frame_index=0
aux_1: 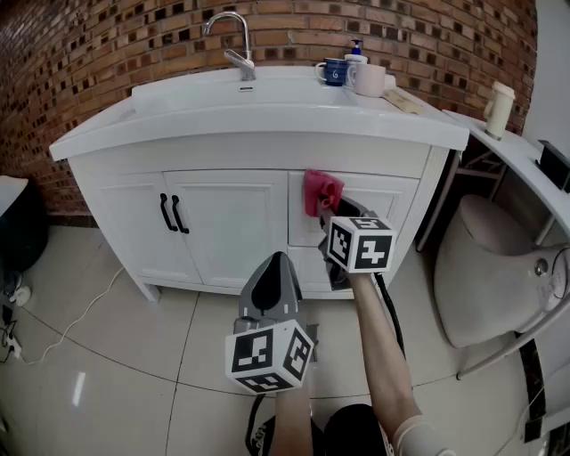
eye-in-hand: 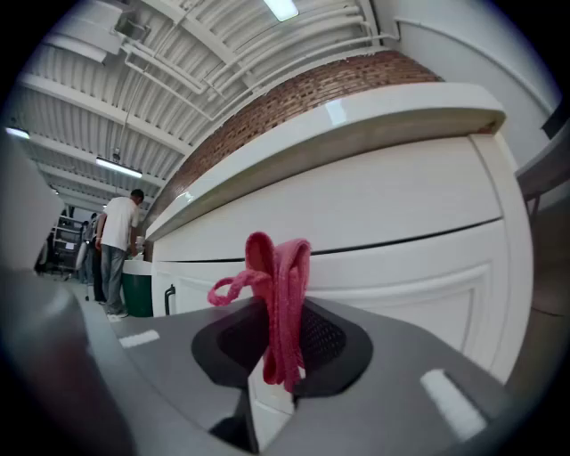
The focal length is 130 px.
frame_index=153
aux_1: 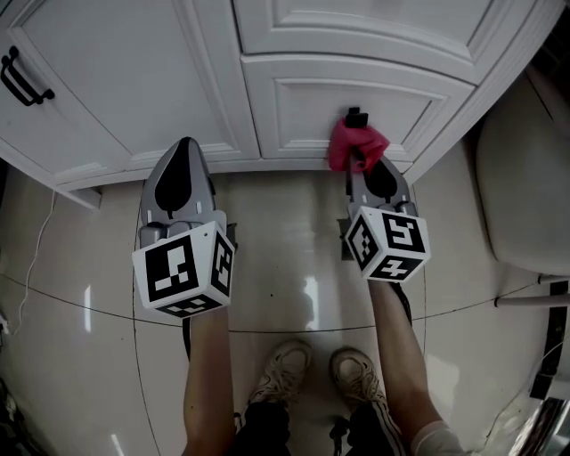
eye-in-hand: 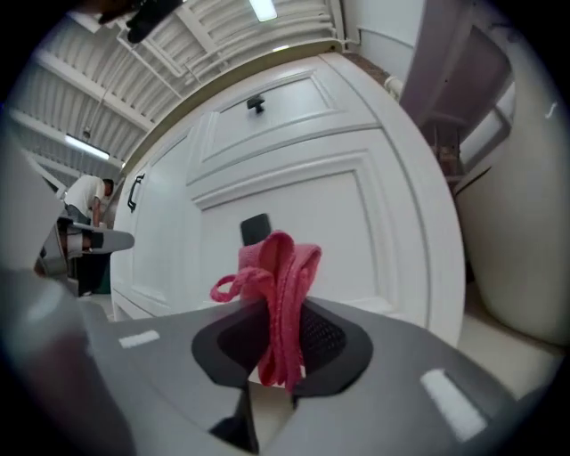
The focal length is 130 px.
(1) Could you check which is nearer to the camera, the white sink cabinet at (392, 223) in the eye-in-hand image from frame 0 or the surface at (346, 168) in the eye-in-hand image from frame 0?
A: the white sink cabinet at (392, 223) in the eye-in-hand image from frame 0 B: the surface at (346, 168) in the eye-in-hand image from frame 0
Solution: A
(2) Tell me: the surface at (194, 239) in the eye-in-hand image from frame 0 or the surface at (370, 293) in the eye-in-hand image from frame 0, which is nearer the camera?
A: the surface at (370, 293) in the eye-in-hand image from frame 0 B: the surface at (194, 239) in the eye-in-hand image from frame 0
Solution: A
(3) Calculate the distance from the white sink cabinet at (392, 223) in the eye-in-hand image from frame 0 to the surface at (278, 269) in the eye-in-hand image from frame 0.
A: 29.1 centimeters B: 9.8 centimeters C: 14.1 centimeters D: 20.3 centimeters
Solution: B
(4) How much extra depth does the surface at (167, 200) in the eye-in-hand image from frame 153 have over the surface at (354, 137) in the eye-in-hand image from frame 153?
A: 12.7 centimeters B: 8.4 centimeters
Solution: B
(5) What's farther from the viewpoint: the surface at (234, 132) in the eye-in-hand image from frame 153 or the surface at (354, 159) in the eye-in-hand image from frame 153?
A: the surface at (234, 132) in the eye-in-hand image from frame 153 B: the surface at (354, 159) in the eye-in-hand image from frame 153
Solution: A
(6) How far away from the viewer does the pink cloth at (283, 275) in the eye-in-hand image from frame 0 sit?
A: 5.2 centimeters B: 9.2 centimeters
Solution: B
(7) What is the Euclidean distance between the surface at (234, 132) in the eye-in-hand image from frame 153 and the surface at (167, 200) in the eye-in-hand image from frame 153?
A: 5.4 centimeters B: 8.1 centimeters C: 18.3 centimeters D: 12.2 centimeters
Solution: C
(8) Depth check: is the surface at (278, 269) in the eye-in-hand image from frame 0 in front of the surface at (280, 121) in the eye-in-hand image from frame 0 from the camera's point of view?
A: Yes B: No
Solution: A
